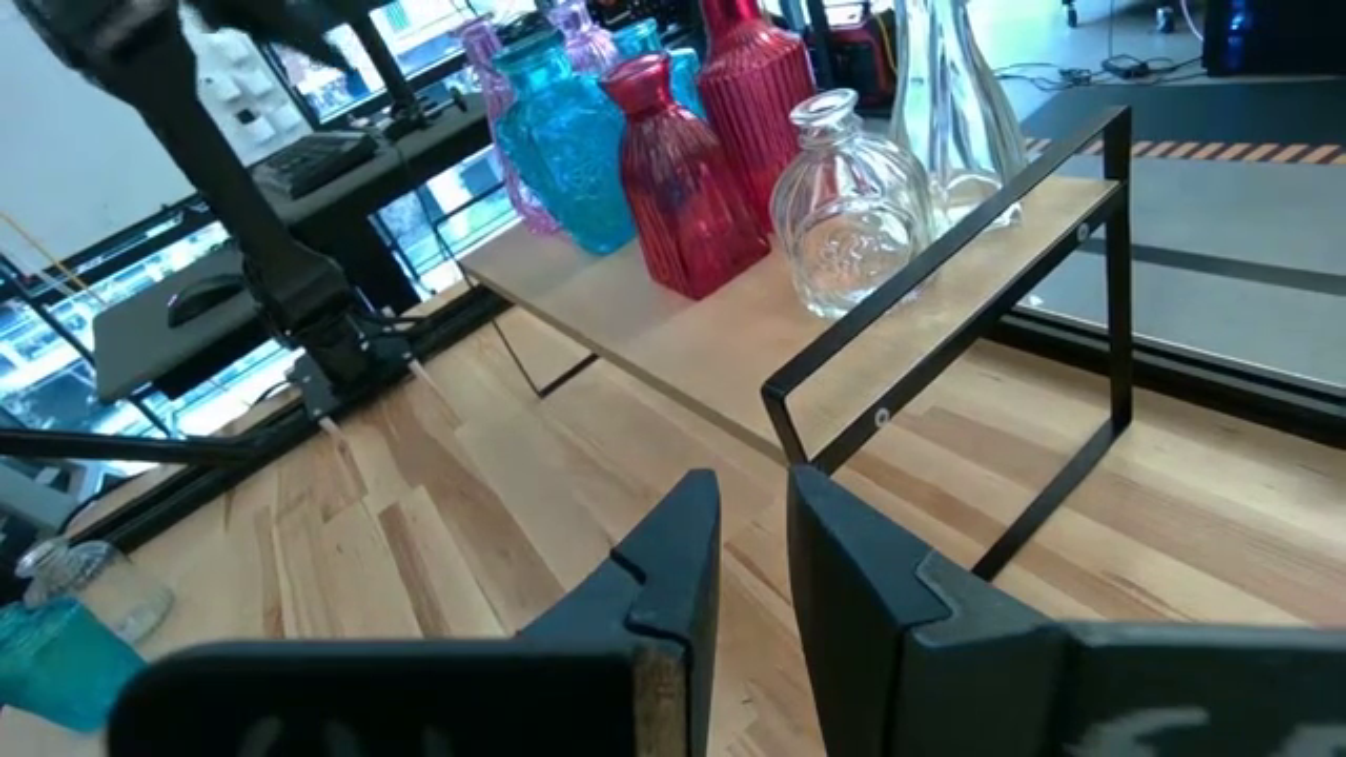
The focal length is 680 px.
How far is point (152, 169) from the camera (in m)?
2.65
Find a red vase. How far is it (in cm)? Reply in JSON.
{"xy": [703, 238], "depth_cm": 34.0}
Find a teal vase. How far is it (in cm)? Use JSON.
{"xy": [558, 129], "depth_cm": 39.4}
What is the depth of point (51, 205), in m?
2.52
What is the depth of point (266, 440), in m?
0.72
